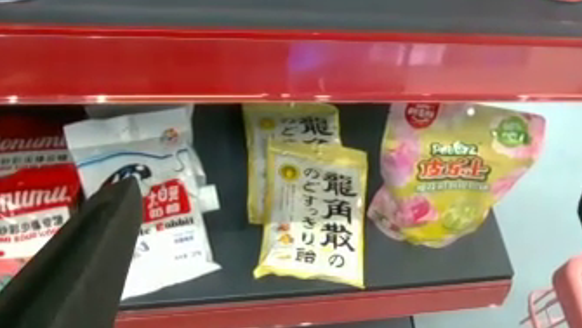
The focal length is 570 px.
Q: Looking at this photo, what's the depth of the spot at [497, 137]?
(A) 0.973 meters (B) 1.522 meters (C) 2.381 meters (D) 0.622 meters
A: D
Q: Of the spot at [577, 2] and the cart located at [574, 302], which sits deeper in the scene?
(A) the spot at [577, 2] (B) the cart located at [574, 302]
A: B
Q: How far does the camera sit from the spot at [113, 61]?
(A) 0.316 meters (B) 0.568 meters
A: A
